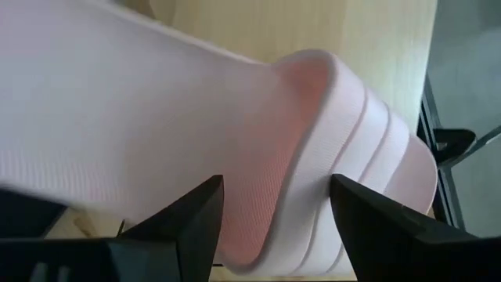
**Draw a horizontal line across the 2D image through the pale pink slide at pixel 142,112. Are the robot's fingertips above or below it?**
below

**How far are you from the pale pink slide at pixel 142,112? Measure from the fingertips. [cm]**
7.8 cm

